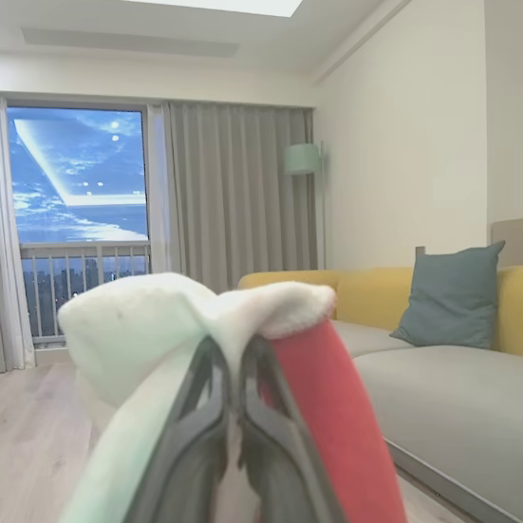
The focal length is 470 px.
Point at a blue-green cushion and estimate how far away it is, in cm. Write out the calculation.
Location: (450, 293)
Endpoints: (410, 289), (497, 297)
Apparent span = sqrt((497 - 410)^2 + (297 - 289)^2) = 87 px
True span: about 37.1 cm
Distance = focal length * true span / apparent span = 470 * 37.1 / 87 = 200.4 cm
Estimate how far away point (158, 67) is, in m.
3.419
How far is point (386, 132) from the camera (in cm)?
293.4
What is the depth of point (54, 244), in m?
3.529
